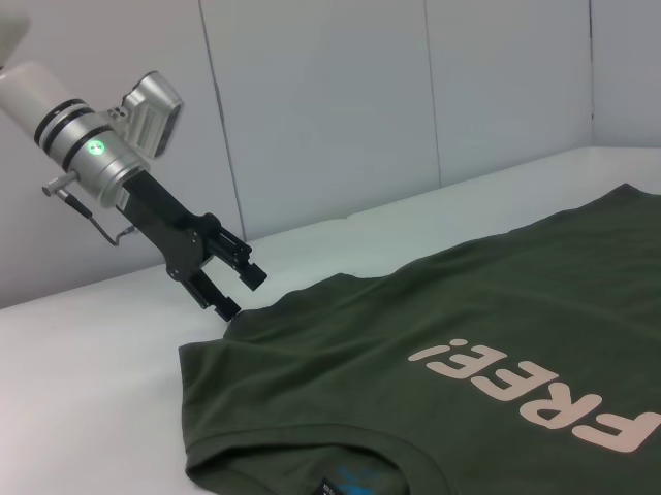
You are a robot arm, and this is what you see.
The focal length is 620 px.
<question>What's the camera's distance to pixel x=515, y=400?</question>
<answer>about 396 mm</answer>
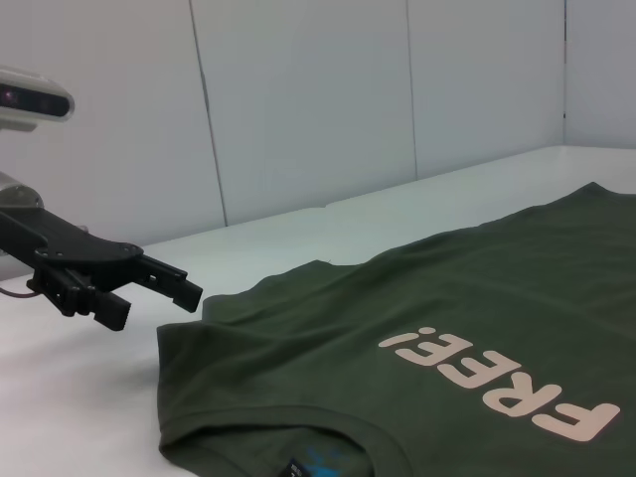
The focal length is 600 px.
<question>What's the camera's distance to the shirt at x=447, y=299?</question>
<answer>about 545 mm</answer>
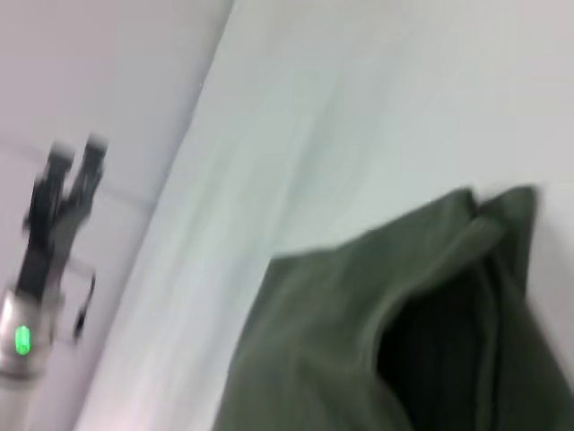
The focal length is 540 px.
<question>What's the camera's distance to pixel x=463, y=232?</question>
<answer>about 328 mm</answer>
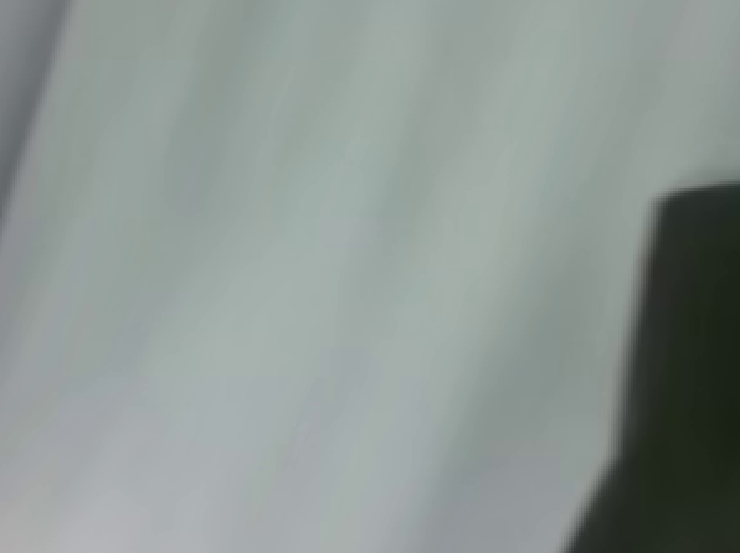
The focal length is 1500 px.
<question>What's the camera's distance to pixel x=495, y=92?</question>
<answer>about 454 mm</answer>
